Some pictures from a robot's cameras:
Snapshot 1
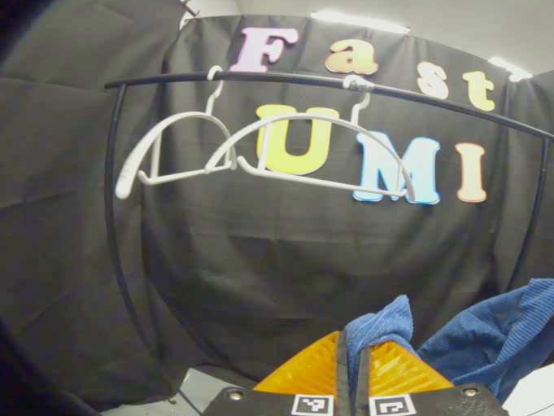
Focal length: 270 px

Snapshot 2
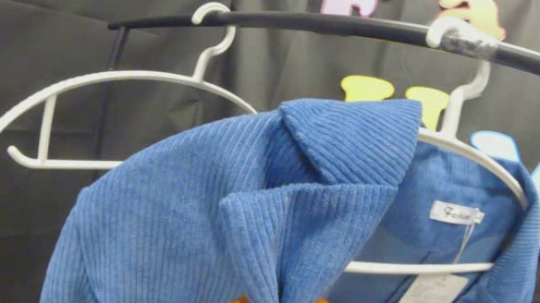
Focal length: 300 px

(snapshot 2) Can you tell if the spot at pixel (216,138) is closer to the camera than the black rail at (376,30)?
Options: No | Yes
Yes
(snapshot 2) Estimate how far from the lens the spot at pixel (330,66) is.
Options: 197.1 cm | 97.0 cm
97.0 cm
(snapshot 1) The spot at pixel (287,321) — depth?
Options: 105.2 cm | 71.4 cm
105.2 cm
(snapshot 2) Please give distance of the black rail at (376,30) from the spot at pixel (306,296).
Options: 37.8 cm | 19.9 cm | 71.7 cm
19.9 cm
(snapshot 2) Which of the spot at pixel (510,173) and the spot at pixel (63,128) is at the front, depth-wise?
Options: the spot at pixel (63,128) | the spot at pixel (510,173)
the spot at pixel (510,173)
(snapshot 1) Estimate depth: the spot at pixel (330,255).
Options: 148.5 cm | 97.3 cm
97.3 cm
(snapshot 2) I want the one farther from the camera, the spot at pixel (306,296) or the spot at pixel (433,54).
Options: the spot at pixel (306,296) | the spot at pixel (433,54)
the spot at pixel (433,54)
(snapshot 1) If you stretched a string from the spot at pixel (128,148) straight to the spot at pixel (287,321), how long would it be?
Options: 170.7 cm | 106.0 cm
106.0 cm
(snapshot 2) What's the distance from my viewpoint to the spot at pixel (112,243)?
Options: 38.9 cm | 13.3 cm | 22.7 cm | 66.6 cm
13.3 cm
